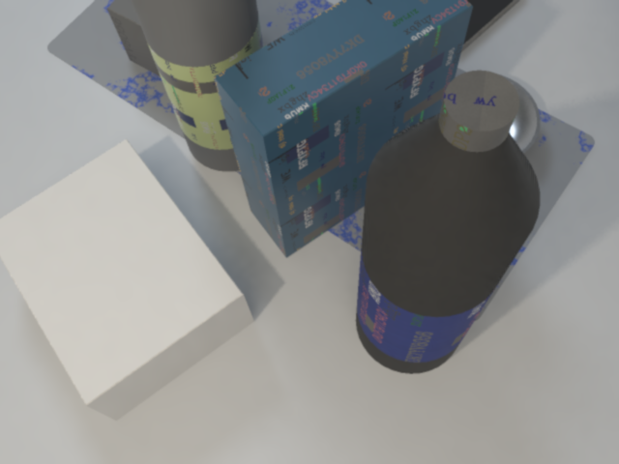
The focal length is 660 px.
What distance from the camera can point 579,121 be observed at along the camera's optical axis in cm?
63.0

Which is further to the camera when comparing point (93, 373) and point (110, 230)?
point (110, 230)

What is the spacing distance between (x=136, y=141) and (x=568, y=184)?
405 mm

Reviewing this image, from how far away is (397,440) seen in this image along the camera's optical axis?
0.518 m

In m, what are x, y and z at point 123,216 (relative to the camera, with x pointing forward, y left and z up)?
(0.527, 0.150, 0.013)

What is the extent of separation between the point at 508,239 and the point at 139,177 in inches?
12.84

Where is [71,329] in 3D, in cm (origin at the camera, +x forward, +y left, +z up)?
(49.0, 17.9, -7.3)

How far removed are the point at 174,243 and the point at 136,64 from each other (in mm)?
257

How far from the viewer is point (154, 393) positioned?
21.23 inches

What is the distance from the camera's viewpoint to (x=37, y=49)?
695mm

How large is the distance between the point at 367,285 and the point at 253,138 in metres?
0.119

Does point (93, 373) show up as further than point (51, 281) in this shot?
No

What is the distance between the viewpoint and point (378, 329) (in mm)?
465

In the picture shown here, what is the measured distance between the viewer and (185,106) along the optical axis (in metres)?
0.536

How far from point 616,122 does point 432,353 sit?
311 mm

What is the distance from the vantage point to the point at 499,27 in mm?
679

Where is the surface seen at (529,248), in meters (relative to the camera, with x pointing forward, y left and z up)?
(0.579, -0.189, -0.015)

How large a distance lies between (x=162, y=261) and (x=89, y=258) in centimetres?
5.9

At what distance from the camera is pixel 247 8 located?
463 mm

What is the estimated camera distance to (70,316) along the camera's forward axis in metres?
0.494
